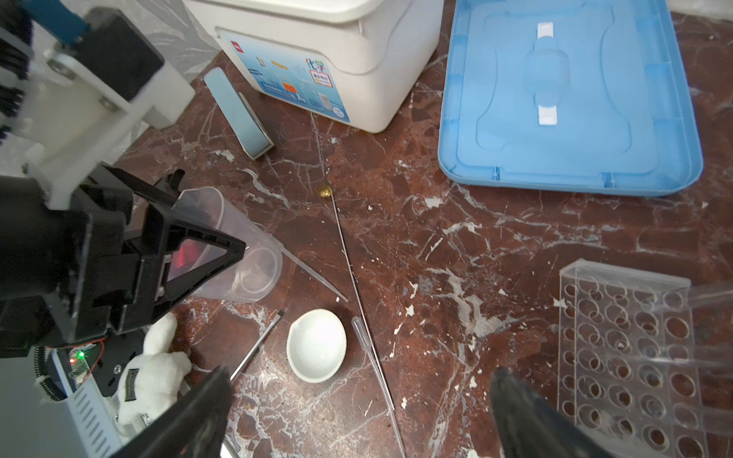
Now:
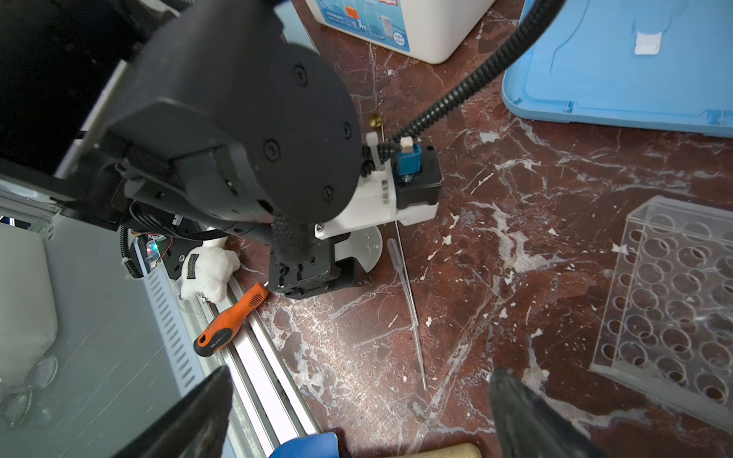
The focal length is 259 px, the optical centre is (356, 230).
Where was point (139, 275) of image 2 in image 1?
[61, 396]
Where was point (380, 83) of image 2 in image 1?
[325, 151]
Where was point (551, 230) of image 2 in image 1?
[501, 291]
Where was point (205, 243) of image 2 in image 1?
[147, 345]
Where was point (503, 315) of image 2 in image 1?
[472, 384]
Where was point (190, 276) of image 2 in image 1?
[130, 398]
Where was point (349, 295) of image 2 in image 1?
[319, 386]
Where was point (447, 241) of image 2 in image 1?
[410, 311]
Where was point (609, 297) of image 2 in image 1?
[559, 352]
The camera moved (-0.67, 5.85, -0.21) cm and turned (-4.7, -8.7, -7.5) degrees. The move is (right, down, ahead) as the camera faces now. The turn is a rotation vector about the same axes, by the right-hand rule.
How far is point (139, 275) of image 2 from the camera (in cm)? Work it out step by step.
Match in image 1: (61, 396)
Lens distortion: small, but non-square pixels can throw off triangulation
Depth ≈ 41.4 cm
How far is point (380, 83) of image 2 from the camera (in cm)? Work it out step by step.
Match in image 1: (325, 151)
Lens distortion: small, but non-square pixels can throw off triangulation
Depth ≈ 37.4 cm
